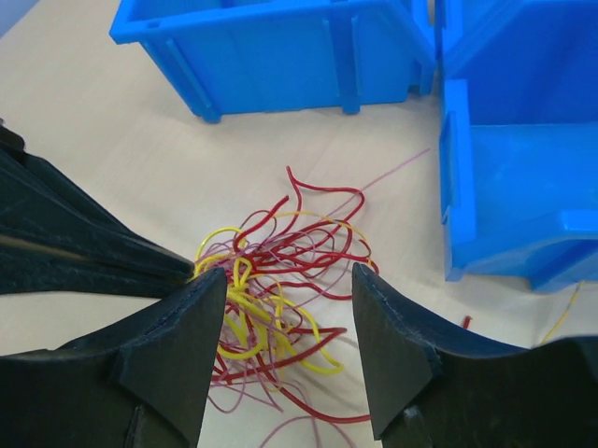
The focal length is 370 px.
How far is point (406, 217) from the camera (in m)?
0.29
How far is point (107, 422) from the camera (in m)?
0.06
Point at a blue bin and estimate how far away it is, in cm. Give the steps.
Position in the image: (235, 56)
Endpoints: (154, 61), (434, 61)
Size in pixels = 434 - 154 = 280 px
Real size ~ 22.1 cm
Distance from the camera = focal length * real size / size in pixels = 370 * 22.1 / 280 = 29.2 cm
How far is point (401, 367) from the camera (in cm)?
7.7
